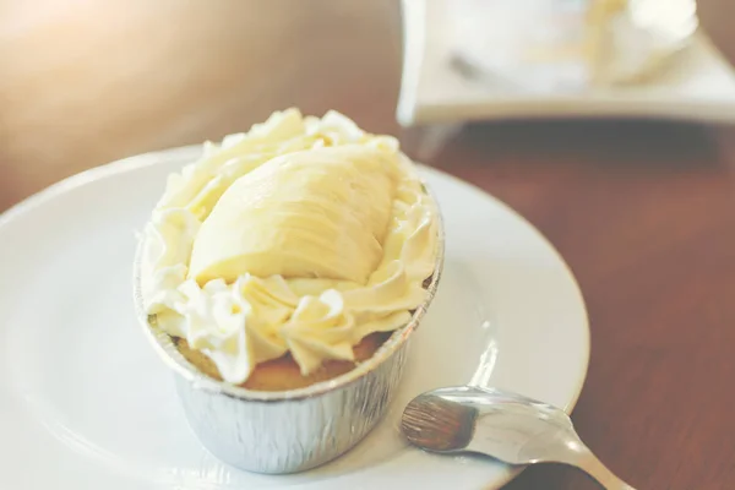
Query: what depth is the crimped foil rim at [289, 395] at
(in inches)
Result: approx. 11.5in
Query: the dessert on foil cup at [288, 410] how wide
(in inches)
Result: approx. 2.8in
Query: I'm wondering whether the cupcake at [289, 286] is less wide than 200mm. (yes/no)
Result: yes
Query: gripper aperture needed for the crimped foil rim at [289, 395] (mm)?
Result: approx. 67mm
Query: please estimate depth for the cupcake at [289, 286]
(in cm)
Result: approx. 31.2cm
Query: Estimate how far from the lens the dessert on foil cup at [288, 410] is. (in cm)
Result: approx. 29.5cm
